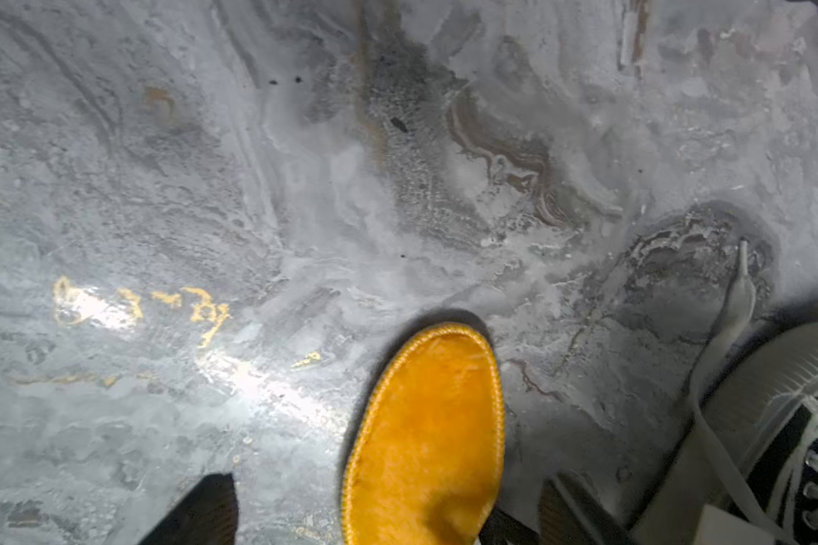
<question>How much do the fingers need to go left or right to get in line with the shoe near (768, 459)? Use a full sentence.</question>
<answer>The sideways correction needed to align the end effector with the shoe near (768, 459) is 209 millimetres to the right.</answer>
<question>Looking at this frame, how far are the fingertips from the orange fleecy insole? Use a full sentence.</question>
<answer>The distance from the fingertips to the orange fleecy insole is 122 millimetres.</answer>
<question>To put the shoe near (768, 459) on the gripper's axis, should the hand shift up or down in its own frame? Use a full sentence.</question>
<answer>To aim directly at the shoe near (768, 459), the end effector must shift, in its own frame, down.</answer>
